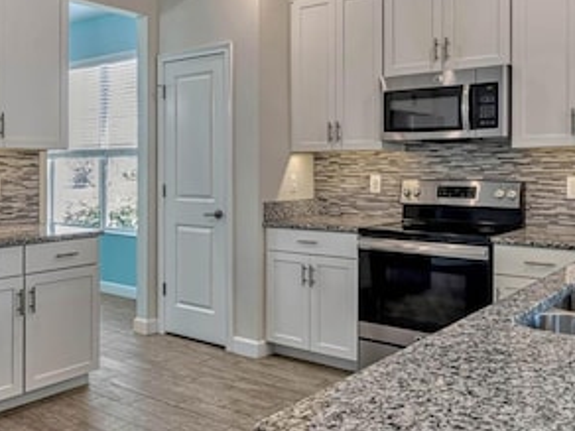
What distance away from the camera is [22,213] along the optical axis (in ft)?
12.5

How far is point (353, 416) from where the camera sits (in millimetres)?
964

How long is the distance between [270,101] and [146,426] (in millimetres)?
2240

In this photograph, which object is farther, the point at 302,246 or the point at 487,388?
the point at 302,246

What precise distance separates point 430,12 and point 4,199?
2826 mm

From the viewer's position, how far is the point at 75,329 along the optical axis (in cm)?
352

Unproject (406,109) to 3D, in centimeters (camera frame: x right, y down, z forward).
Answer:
(72, -67, 397)

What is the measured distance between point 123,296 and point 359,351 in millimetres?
2967

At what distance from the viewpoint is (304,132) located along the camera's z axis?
4441mm

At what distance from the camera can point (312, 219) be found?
4.54m

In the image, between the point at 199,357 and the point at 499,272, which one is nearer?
the point at 499,272

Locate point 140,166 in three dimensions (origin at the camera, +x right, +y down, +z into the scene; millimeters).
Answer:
(-1143, -386, 4766)

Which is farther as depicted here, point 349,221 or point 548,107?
point 349,221

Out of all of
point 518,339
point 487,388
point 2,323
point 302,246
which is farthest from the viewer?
point 302,246

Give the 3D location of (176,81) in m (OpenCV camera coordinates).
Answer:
(-0.84, -1.01, 4.60)

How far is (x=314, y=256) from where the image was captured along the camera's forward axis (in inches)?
163

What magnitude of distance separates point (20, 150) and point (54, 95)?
428 mm

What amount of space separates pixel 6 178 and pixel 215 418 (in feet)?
6.14

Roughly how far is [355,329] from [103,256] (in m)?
3.22

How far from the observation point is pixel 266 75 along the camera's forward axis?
4.27 m

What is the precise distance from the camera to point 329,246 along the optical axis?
4058 mm

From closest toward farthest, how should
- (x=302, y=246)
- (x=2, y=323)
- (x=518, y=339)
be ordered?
1. (x=518, y=339)
2. (x=2, y=323)
3. (x=302, y=246)

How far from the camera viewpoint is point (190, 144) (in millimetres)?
4546
